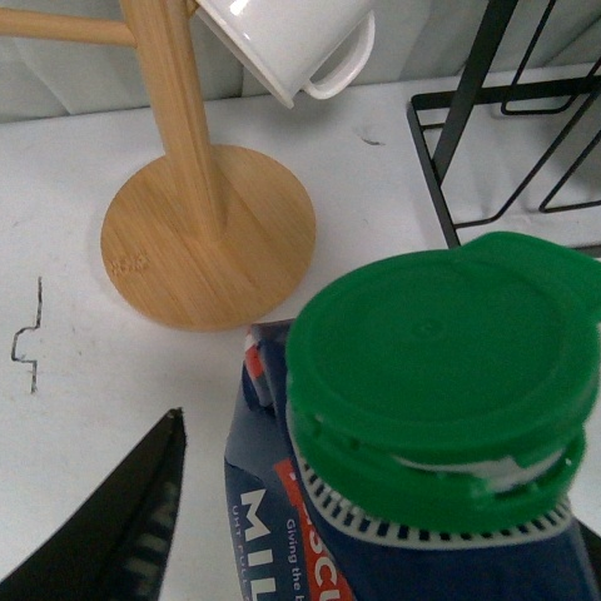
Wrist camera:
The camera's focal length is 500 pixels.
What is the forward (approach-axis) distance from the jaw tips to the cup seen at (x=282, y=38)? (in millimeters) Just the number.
126
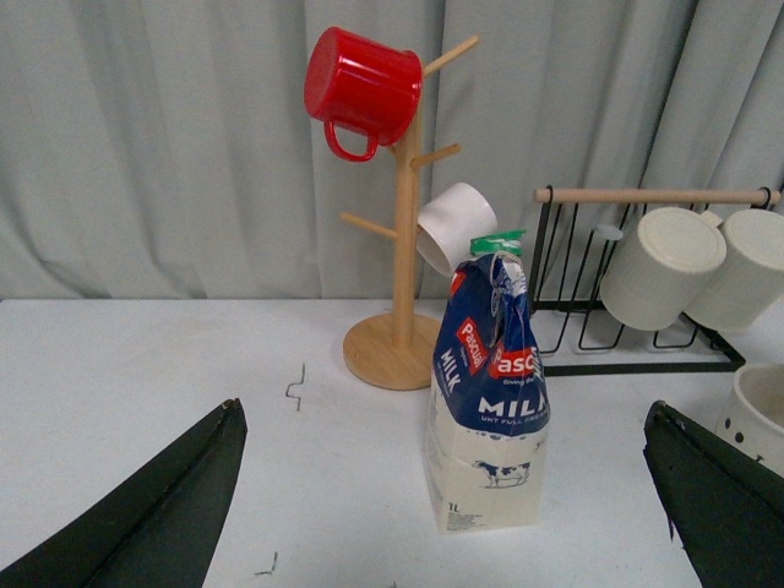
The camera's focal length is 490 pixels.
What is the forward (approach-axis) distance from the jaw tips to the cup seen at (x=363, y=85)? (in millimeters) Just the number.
304
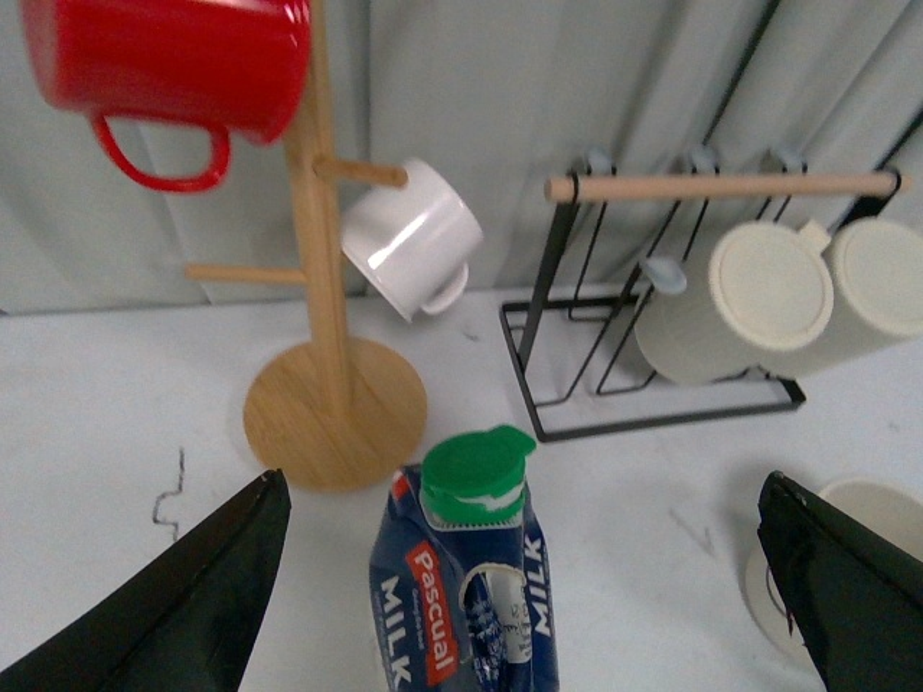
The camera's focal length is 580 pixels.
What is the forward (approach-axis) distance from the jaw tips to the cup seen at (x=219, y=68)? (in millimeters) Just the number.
122
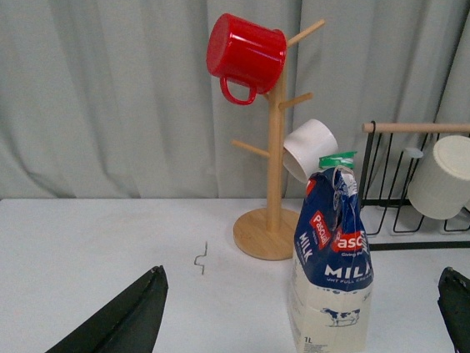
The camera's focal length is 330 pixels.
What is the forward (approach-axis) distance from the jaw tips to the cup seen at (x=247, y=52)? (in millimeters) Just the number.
304
